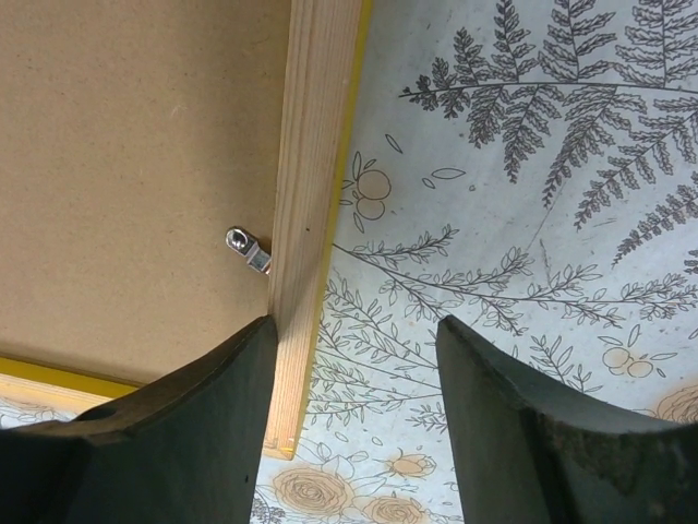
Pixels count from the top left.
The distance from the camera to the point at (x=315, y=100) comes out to 127 millimetres.
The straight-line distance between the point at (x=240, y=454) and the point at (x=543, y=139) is 111 millimetres.
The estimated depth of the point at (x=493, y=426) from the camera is 86 millimetres.
